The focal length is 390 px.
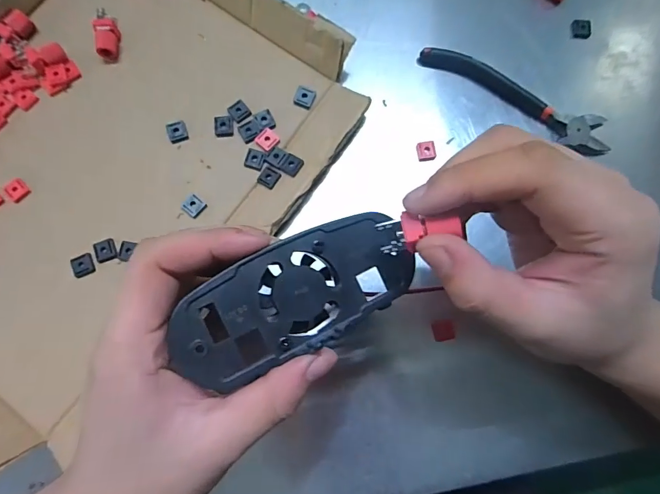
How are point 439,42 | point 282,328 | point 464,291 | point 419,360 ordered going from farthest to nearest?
point 439,42 → point 419,360 → point 282,328 → point 464,291

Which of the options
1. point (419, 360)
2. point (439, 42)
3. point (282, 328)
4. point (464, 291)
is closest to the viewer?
point (464, 291)

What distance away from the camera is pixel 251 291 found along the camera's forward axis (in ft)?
0.556

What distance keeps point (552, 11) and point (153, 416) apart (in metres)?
0.395

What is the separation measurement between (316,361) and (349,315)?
0.025 meters

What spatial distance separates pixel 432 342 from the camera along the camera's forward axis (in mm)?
270

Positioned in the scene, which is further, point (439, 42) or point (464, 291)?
point (439, 42)

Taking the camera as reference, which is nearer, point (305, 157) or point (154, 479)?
point (154, 479)

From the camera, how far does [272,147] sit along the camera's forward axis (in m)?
0.281

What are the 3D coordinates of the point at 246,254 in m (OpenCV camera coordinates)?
(-0.036, 0.003, 0.168)

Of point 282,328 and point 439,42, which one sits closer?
point 282,328

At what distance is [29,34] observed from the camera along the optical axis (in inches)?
11.58

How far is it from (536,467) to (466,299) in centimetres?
18.2

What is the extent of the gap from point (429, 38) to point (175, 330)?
288 mm

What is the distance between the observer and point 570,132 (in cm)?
28.7

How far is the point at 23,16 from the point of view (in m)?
0.289

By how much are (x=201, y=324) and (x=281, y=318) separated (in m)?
0.033

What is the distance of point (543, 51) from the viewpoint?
12.53 inches

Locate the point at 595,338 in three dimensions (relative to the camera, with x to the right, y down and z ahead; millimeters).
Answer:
(106, 37, 157)

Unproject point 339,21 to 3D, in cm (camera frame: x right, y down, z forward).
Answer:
(0.7, -17.7, 31.1)

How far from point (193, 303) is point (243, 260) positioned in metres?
0.027

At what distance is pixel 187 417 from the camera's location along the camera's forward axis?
160mm

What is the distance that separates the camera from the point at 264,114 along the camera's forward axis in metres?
0.285
